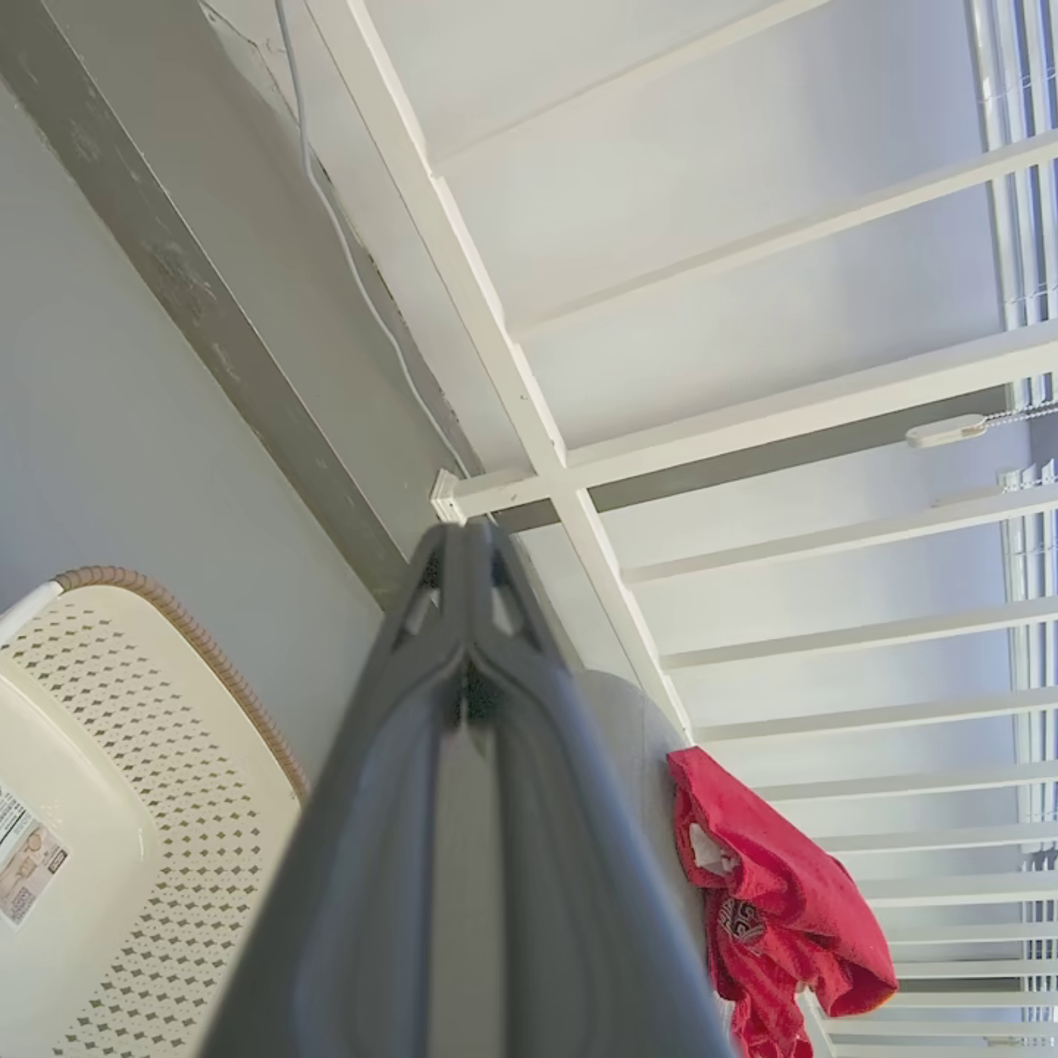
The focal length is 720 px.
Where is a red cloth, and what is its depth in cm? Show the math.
Location: (794, 935)
Endpoints: (707, 919), (840, 863)
Apparent size = sqrt((840 - 707)**2 + (919 - 863)**2) = 144 px
Real size ~ 12.1 cm
Distance = focal length * real size / apparent size = 720 * 12.1 / 144 = 60.5 cm
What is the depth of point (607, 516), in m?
1.175
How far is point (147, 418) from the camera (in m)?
0.648
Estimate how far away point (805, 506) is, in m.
1.088
